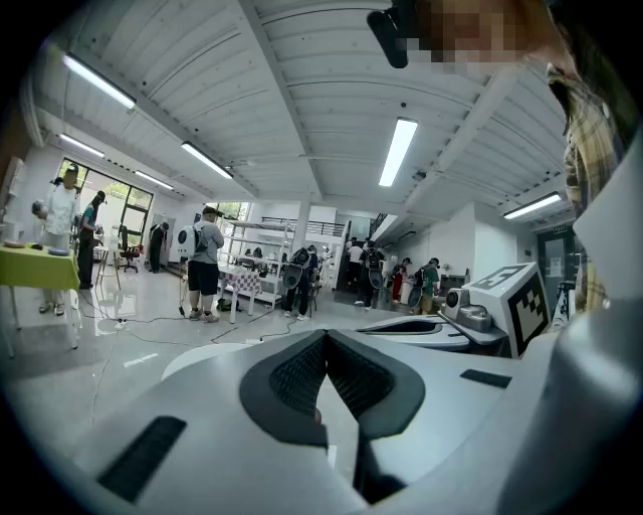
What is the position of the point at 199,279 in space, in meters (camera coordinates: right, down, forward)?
(-1.693, 0.306, 1.735)

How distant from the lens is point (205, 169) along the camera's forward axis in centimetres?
271.7

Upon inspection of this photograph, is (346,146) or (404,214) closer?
(346,146)

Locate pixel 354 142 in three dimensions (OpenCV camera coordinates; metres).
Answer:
(0.433, -1.595, 1.799)

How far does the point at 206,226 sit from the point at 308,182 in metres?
2.27

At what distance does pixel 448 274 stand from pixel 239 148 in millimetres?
4948

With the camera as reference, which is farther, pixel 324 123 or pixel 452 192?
pixel 452 192

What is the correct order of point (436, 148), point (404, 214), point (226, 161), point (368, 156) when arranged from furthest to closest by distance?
point (404, 214), point (226, 161), point (368, 156), point (436, 148)

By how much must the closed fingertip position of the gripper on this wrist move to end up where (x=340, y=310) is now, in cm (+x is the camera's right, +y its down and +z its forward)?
(39.5, 121.3, 335.5)

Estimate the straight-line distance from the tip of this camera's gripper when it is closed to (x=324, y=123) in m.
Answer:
2.25

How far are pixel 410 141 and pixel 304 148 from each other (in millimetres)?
1400

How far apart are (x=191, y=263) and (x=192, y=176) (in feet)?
9.82

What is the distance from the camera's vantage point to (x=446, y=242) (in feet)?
10.14

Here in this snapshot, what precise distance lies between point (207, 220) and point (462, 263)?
15.158 feet

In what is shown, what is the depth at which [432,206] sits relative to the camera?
2948 millimetres

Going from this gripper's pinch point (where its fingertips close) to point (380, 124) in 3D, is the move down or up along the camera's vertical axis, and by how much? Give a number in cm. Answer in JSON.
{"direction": "up", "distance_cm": 162.6}

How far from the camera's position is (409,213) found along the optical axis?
332.0 cm

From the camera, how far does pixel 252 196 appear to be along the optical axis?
3.76 metres

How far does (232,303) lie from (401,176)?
3.41 meters

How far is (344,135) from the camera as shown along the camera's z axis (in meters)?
1.70

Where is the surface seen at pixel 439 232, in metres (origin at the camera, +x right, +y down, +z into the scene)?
(3.090, -0.638, 3.431)

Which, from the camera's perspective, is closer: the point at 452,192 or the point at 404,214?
the point at 452,192

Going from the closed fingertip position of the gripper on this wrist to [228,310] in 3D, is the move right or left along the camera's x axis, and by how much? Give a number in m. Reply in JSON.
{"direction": "left", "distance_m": 1.693}

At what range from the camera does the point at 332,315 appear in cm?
330.4

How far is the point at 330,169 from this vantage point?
8.344 ft

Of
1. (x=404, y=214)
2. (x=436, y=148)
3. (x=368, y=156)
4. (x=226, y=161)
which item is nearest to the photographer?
(x=436, y=148)

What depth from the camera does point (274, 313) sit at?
2.77 m
